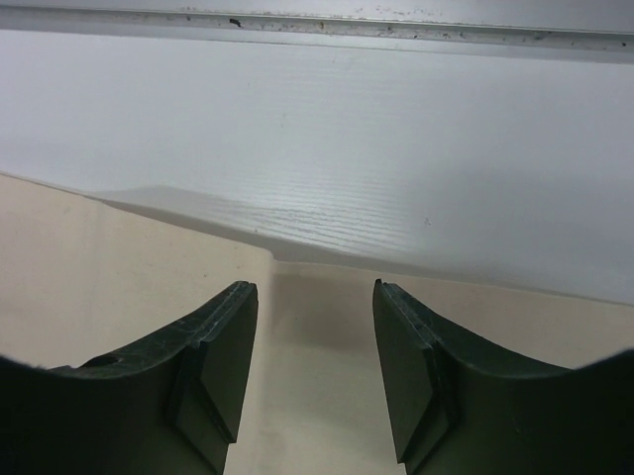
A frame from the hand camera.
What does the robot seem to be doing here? Probably handling or folding a cloth
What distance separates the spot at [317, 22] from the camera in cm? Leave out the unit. 22.5
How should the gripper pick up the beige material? Pinch it gently by an edge or fold
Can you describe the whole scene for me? Two dark gripper fingers reach in from the bottom of the view, held apart over a beige, cloth-like sheet. Behind the sheet is a smooth, pale grey-white surface with a soft shadow along the sheet's edge. A narrow strip with dark specks runs across the top.
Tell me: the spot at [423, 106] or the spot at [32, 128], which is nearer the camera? spot at [423, 106]
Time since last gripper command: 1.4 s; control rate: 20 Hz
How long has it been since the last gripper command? It has been 1.4 s since the last gripper command.
